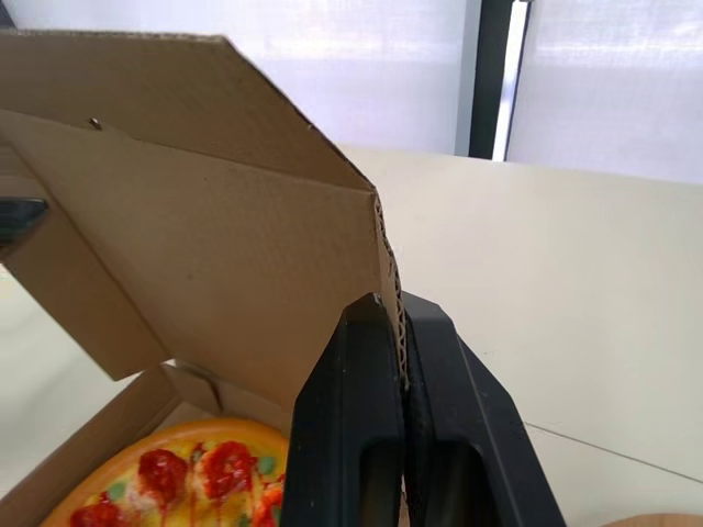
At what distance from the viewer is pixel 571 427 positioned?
272 millimetres

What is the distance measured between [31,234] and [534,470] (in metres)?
0.236

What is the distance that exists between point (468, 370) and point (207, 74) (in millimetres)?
62

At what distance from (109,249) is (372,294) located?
178mm

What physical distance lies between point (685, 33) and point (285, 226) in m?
0.728

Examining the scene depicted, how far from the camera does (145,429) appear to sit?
0.281 m

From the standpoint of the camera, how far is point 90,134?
14.1 centimetres

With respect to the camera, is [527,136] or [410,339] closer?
[410,339]

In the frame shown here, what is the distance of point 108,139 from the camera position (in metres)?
0.137

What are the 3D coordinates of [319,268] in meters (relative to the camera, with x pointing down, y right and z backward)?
(0.001, -0.009, -0.118)

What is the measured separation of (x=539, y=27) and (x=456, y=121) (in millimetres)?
188

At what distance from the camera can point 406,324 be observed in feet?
0.251

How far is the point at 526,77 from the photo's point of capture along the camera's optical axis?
27.49 inches

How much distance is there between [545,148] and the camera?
747mm

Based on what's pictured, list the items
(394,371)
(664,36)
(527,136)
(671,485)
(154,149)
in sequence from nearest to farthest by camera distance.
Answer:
1. (394,371)
2. (154,149)
3. (671,485)
4. (664,36)
5. (527,136)

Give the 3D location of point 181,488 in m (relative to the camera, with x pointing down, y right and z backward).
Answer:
(0.124, -0.095, -0.237)

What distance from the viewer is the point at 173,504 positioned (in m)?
0.232

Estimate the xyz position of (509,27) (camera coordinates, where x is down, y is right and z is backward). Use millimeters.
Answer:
(-362, 238, -646)

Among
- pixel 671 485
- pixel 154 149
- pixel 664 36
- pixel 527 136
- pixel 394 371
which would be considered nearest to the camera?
pixel 394 371

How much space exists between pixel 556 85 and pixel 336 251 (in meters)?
0.728

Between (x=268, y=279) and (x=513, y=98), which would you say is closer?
(x=268, y=279)

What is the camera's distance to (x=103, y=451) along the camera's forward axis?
0.258 metres

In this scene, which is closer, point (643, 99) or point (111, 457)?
point (111, 457)
